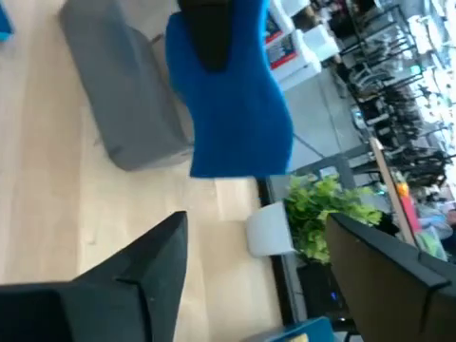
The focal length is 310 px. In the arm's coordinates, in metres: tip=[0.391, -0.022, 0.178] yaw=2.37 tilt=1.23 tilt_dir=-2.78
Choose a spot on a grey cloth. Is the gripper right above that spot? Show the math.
Grey cloth: pixel (123, 90)
Spot straight below the gripper: (41, 307)
Error right in the picture ≈ -0.019 m, ignoring height (the point only appears right of the landing spot because of the viewpoint)
Error up in the picture ≈ 0.161 m
Picture right, in the arm's axes = (cos(yaw), sin(yaw)) = (cos(2.37), sin(2.37)) = (-0.717, 0.697)
Picture up, in the arm's axes = (-sin(yaw), cos(yaw)) = (-0.697, -0.717)
Move = error right * picture right + error up * picture up = -0.019 * (-0.717, 0.697) + 0.161 * (-0.697, -0.717) = (-0.099, -0.129) m
New position = tip + move = (0.391, -0.022) + (-0.099, -0.129) = (0.292, -0.151) m
Distance to move = sqrt((-0.099)^2 + (-0.129)^2) = 0.163 m
Lined up (within 0.02 m)? 0.163 >= 0.02, so no
